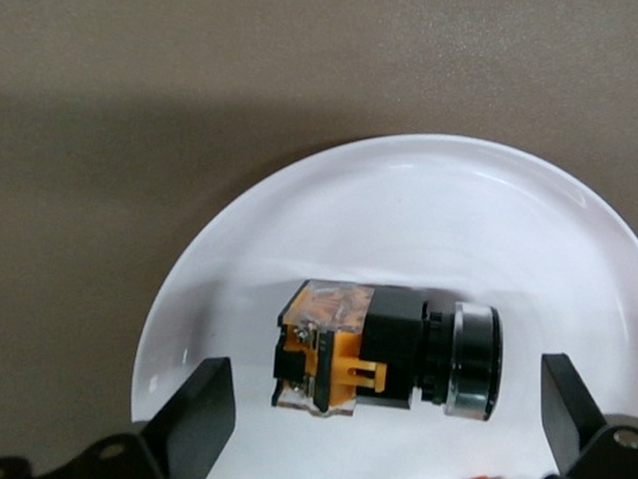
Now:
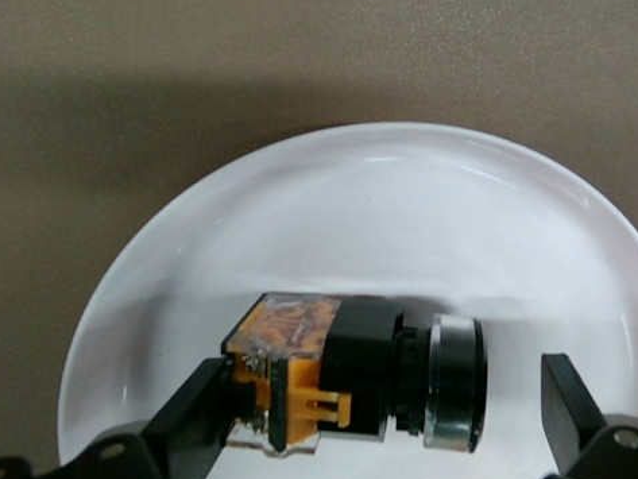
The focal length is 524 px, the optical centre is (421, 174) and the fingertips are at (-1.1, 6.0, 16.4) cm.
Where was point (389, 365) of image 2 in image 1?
[418, 342]
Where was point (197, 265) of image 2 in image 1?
[250, 255]
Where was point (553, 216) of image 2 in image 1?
[560, 219]
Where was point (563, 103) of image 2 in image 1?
[568, 120]
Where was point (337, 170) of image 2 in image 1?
[373, 175]
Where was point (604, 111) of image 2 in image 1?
[604, 127]
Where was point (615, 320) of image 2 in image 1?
[613, 312]
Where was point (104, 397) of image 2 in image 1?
[168, 367]
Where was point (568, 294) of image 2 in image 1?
[572, 289]
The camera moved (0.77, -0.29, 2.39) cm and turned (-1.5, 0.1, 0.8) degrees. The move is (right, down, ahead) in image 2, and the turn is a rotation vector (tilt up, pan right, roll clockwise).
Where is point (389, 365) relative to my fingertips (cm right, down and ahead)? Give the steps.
In image 1: (418, 342)
Lens distortion: small
Corrected for the turn = (418, 342) rotated by (1.5, -0.1, -0.8) degrees = (419, 327)
Disparity in y = 327 − 365 = -38 px
Pixels from centre = 327 − 174 = 153 px
Depth = (focal length × move down − pixels from centre × move ahead) / disparity = (524 × (-0.29) − 153 × 2.39) / (-38) = (-151.96 − 365.67) / (-38) = -517.63 / (-38) = 13.6 cm
Right of the camera = (x − centre x) × depth / focal length = (389 − 421) × 13.6 / 524 = -0.8 cm
Down from the camera = (y − centre y) × depth / focal length = (365 − 174) × 13.6 / 524 = 5.0 cm
Offset = (right, down, depth) − fingertips = (-0.8, 5.0, 13.6) − (-1.1, 6.0, 16.4) = (0.3, -1.0, -2.8) cm
Is that point where the fingertips would close? maybe
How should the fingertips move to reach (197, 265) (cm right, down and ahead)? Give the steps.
In image 1: (250, 255)
Lens distortion: small
Corrected for the turn = (250, 255) rotated by (1.5, -0.1, -0.8) degrees = (251, 243)
Disparity in x = 251 − 197 = 54 px
Pixels from centre = 251 − 421 = -170 px
Depth = (focal length × move right − pixels from centre × move ahead) / disparity = (524 × 0.77 − (-170) × 2.39) / 54 = (403.48 − (-406.3)) / 54 = 809.78 / 54 = 15.0 cm
Right of the camera = (x − centre x) × depth / focal length = (197 − 421) × 15.0 / 524 = -6.4 cm
Down from the camera = (y − centre y) × depth / focal length = (265 − 174) × 15.0 / 524 = 2.6 cm
Offset = (right, down, depth) − fingertips = (-6.4, 2.6, 15.0) − (-1.1, 6.0, 16.4) = (-5.3, -3.4, -1.4) cm
Is that point where the fingertips would close? no
